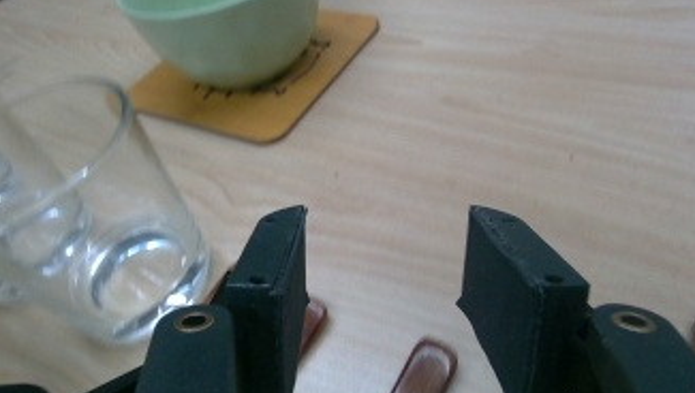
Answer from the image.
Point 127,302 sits 7.5in from the camera.
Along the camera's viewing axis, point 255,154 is 10.2in out.
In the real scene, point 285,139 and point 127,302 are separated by 4.7in, point to point.
